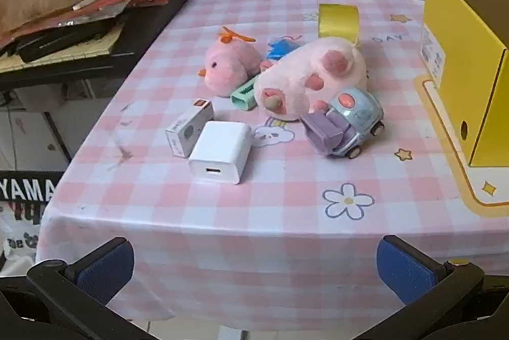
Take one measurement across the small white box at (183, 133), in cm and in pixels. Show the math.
Physical span: about 5.7 cm
Opposite edges: (172, 151), (204, 100)
Span in pixels = sqrt((204 - 172)^2 + (151 - 100)^2) = 60 px
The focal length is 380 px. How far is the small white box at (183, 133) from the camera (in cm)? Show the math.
Distance = focal length * physical span / span in pixels = 380 * 5.7 / 60 = 36.1 cm
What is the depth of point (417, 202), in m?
0.28
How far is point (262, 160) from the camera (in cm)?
33.5
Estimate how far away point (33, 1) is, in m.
0.54
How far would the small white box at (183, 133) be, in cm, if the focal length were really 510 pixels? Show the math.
Distance = focal length * physical span / span in pixels = 510 * 5.7 / 60 = 48.5 cm
